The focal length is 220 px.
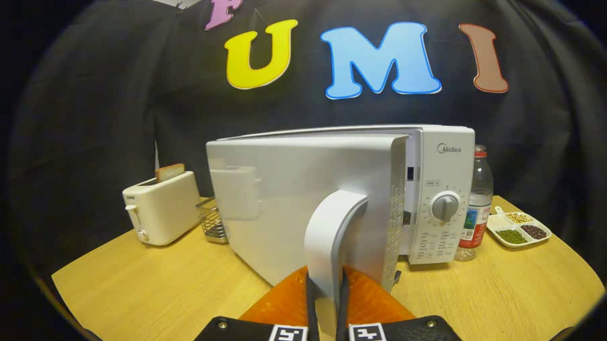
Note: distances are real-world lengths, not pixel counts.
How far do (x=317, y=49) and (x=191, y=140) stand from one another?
0.64 meters

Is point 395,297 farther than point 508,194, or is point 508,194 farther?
point 508,194

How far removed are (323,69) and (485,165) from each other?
1.824 feet

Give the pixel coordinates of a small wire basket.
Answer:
(213, 222)

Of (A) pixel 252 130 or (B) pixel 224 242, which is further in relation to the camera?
(A) pixel 252 130

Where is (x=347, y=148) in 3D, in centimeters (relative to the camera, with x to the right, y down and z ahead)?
(2.3, -1.4, 11.4)

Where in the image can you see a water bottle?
[479, 199]

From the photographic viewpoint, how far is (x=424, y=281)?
247mm

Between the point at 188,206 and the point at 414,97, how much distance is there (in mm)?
722

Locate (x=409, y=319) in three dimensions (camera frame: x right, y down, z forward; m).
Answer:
(0.039, 0.066, 0.057)

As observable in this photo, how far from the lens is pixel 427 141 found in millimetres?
236

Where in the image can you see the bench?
(147, 293)

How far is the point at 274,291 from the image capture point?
0.10 metres

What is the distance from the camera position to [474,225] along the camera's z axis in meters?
0.26

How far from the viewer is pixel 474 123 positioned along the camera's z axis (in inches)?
19.11

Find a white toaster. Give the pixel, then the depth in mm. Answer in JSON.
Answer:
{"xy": [160, 214], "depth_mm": 439}

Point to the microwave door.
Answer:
(296, 199)

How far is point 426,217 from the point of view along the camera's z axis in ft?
0.84

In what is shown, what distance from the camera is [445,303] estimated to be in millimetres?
188

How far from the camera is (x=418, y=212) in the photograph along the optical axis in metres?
0.26

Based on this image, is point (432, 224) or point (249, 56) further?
point (249, 56)

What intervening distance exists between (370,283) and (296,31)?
2.710 ft
